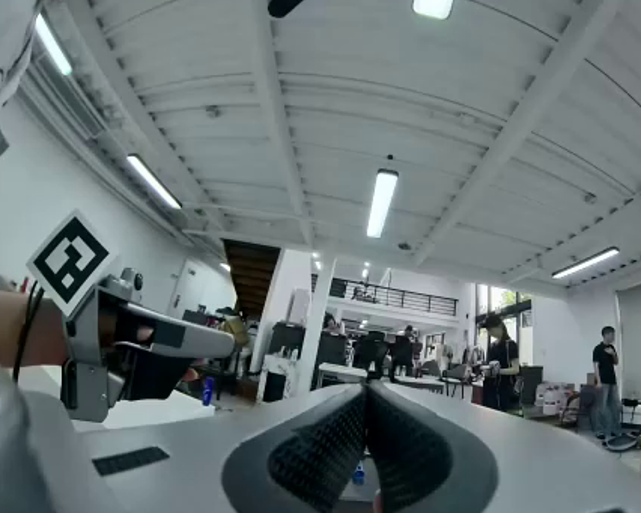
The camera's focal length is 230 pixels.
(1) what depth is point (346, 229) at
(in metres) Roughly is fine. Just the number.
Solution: 3.90
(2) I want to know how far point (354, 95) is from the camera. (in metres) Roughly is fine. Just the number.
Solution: 1.72
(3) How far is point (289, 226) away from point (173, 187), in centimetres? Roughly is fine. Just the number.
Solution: 219
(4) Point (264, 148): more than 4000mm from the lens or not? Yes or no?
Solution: no
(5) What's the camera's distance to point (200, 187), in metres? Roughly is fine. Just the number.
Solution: 3.71
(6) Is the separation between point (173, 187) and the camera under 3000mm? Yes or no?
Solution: no
